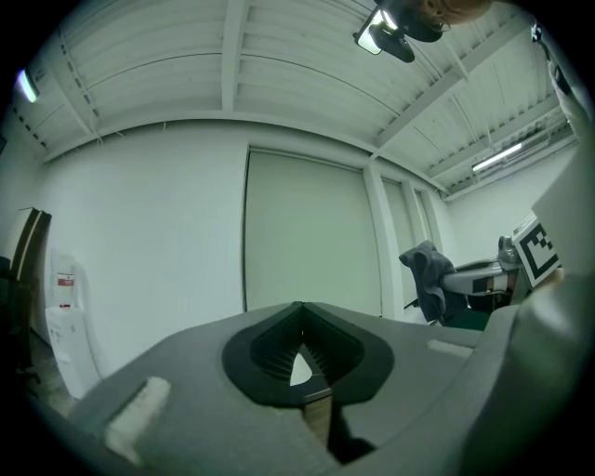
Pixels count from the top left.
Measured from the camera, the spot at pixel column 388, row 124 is 1.28 m away.
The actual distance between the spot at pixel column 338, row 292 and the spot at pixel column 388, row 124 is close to 2.07 m.
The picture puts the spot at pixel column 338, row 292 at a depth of 1.29 m.
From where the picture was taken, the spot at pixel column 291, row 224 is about 1.29 m away.
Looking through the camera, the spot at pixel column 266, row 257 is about 1.17 m away.
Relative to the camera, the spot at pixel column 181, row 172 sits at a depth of 0.89 m.
